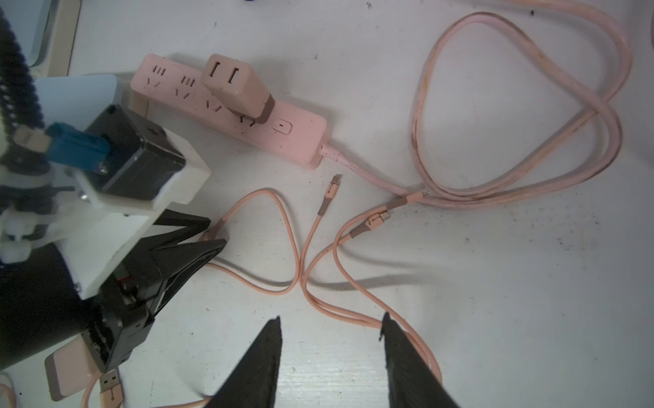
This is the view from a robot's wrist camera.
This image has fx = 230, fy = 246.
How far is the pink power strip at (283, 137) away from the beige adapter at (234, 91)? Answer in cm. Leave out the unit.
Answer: 5.2
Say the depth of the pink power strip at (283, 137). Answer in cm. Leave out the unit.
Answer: 20.9
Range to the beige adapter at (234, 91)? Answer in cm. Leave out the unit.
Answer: 17.3
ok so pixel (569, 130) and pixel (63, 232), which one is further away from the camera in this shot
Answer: pixel (569, 130)
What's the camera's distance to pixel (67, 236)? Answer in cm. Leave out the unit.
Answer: 12.8
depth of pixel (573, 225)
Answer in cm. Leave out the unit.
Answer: 18.3
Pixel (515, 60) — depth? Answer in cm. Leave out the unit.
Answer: 21.2
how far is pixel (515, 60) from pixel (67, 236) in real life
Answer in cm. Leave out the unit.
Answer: 35.8
